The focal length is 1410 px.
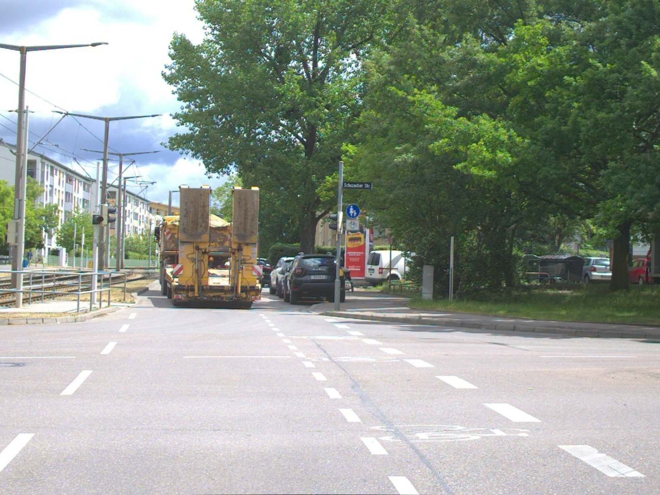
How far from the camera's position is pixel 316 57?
76841mm

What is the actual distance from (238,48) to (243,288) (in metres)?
40.4

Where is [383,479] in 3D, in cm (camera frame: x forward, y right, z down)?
(932, 35, 152)

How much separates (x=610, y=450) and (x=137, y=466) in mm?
3647

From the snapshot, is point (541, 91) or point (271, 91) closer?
point (541, 91)

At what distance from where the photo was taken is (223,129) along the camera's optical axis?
7597cm

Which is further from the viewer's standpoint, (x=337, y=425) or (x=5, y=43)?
(x=5, y=43)

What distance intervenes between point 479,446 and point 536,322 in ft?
71.3

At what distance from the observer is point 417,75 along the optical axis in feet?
148

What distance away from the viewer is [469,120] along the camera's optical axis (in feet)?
145

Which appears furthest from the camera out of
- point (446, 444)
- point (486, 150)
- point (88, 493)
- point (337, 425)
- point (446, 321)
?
point (486, 150)

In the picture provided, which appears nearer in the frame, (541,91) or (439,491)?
(439,491)

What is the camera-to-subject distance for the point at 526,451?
35.1 ft

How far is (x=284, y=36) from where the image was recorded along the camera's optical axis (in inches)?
3026

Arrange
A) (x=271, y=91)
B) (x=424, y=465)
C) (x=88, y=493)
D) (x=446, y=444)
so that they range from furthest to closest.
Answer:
(x=271, y=91), (x=446, y=444), (x=424, y=465), (x=88, y=493)

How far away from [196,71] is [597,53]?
44.4 m

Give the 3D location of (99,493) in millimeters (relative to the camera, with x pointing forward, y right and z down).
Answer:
(8555, -1401, 1480)

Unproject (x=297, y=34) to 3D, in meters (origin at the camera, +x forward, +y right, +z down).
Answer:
(76.26, -1.74, -11.40)

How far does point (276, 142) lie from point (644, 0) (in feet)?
152

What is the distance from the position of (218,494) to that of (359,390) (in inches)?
261

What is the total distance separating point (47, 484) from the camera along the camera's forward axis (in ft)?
28.7

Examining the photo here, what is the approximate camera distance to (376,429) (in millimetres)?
11896

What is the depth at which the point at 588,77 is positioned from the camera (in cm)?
3907
